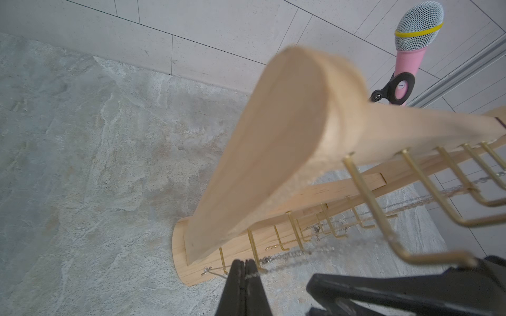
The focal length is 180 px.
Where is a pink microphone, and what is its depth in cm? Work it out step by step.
Pixel: (420, 23)
Endpoints: (396, 29), (427, 45)
Apparent span = √((427 − 396)² + (45 − 29)²) = 35 px
Real span ≈ 4.7 cm
Distance from the camera = focal length × real span ÷ apparent span = 180 × 4.7 ÷ 35 = 24.2 cm
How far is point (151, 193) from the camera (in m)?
0.275
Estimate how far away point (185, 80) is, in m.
0.407
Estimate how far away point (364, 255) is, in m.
0.371
